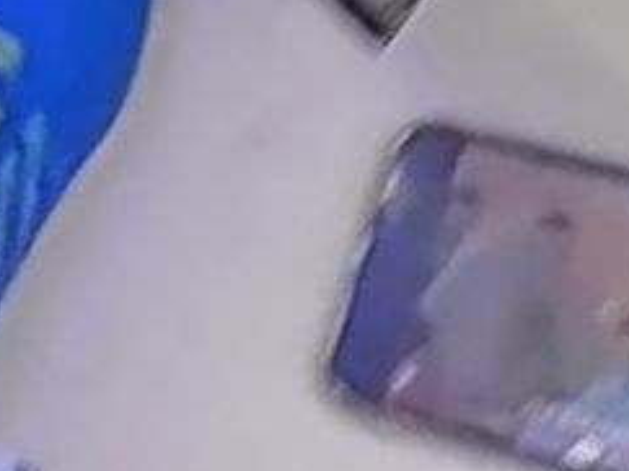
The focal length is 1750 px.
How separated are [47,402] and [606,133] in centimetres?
16.0

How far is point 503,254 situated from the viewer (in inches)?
17.64

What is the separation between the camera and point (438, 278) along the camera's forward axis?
44.9 cm

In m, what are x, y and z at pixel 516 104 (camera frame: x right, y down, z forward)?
(0.054, -0.035, 0.468)

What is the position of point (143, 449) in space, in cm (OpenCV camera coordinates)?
(-4.2, 5.4, 45.8)

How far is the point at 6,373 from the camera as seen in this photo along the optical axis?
18.28 inches

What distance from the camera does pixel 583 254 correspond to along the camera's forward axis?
1.462 feet

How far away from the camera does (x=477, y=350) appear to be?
443 mm

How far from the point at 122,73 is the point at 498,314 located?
11.7cm

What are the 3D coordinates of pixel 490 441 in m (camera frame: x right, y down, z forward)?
(0.044, 0.052, 0.440)

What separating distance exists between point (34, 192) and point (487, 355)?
0.120 m

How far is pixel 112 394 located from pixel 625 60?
15.9 cm

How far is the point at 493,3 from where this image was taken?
469mm

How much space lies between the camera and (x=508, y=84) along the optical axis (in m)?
0.468

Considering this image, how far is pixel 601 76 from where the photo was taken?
46.5 cm

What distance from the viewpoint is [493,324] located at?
0.444 meters
